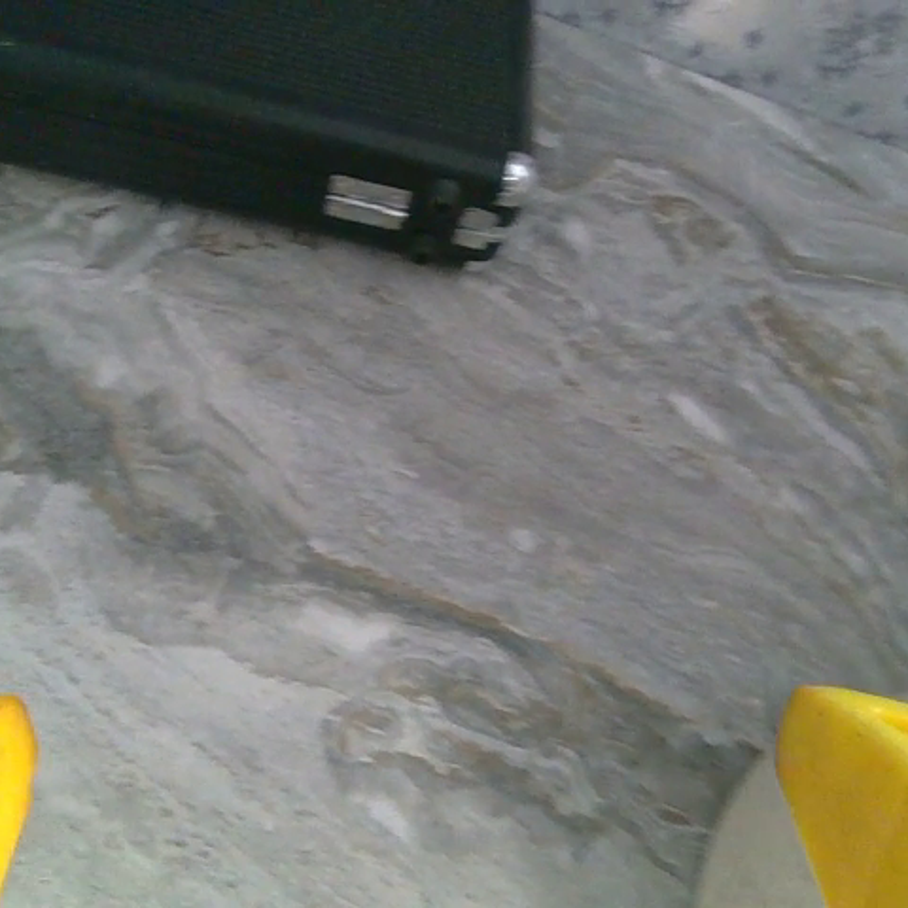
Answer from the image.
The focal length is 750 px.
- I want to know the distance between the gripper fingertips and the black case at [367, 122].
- roughly 10.1 inches
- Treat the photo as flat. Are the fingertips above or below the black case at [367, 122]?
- below
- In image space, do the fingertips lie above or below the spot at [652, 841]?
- above
